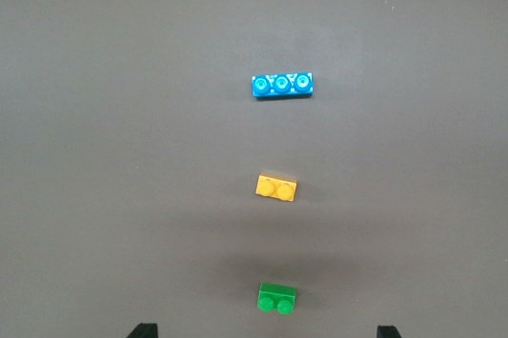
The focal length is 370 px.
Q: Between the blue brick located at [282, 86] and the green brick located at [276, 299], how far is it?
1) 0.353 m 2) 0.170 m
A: 1)
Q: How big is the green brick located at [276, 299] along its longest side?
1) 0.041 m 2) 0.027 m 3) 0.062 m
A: 3)
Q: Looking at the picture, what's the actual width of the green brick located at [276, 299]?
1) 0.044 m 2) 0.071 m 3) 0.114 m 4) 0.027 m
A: 1)
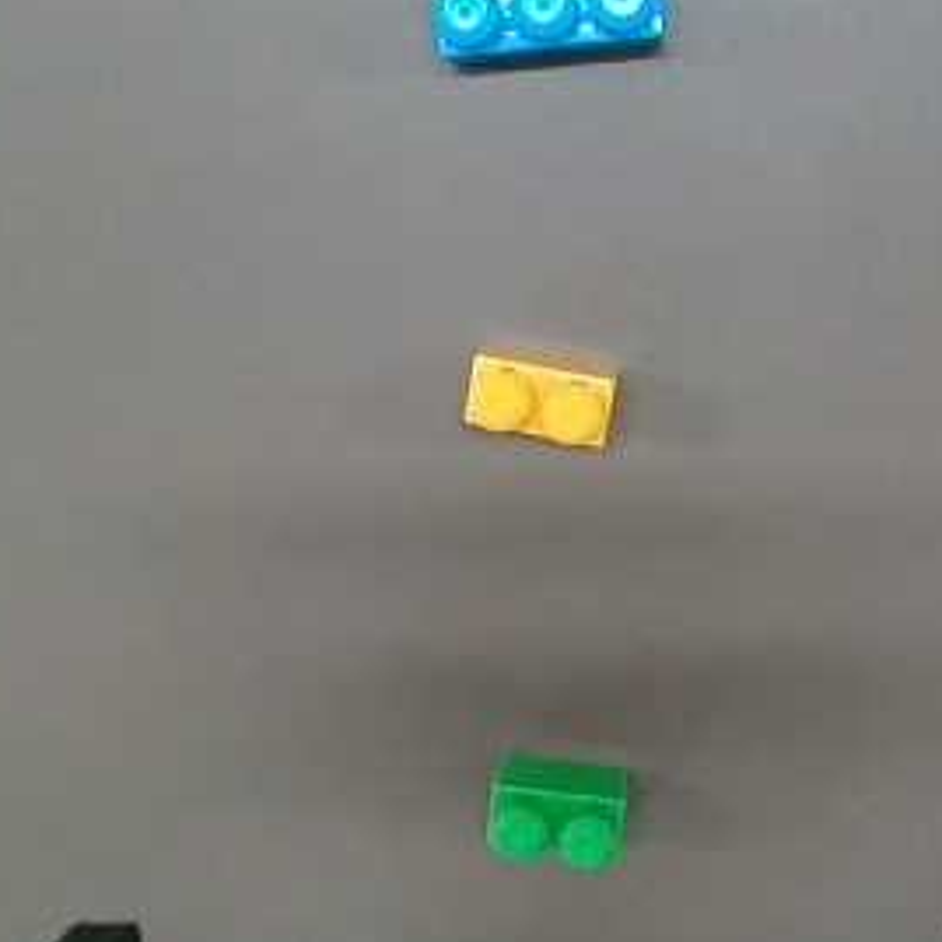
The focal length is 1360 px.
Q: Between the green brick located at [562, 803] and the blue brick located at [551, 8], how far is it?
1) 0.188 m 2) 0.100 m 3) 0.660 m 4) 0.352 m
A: 4)
